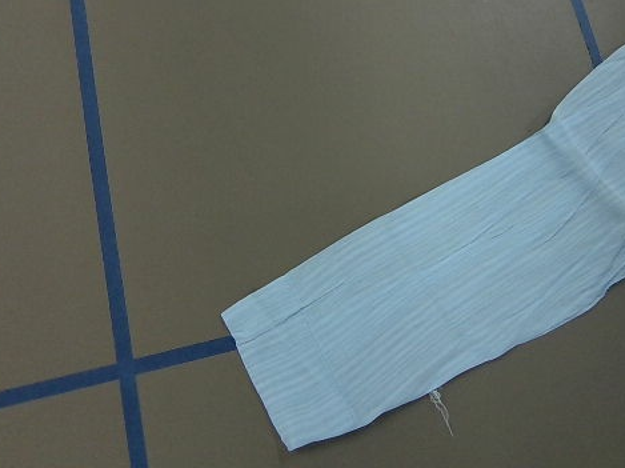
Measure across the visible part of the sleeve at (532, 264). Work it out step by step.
Real span ~ 13.2 cm
Opposite edges: (468, 172), (570, 319)
Span in pixels = sqrt((570 - 468)**2 + (319 - 172)**2) = 179 px
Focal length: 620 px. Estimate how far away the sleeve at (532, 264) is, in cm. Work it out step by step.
Distance from the camera = focal length * real span / span in pixels = 620 * 13.2 / 179 = 45.7 cm
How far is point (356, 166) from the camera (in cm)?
46.1
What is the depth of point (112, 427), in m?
0.384
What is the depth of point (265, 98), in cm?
46.2
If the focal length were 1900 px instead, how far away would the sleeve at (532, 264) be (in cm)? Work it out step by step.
Distance from the camera = focal length * real span / span in pixels = 1900 * 13.2 / 179 = 140.1 cm
